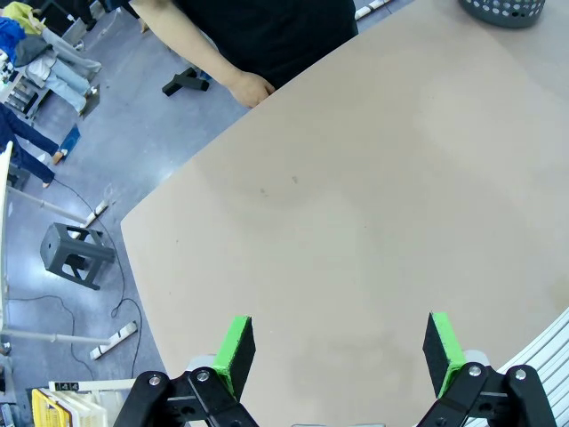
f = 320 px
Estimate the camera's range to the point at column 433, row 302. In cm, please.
37.4cm
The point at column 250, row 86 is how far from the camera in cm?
63.2cm
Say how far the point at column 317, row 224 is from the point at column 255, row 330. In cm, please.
18.3cm
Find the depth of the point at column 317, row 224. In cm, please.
46.9cm
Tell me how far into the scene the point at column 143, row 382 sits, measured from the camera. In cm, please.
8.5cm
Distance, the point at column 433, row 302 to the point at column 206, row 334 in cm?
34.8cm
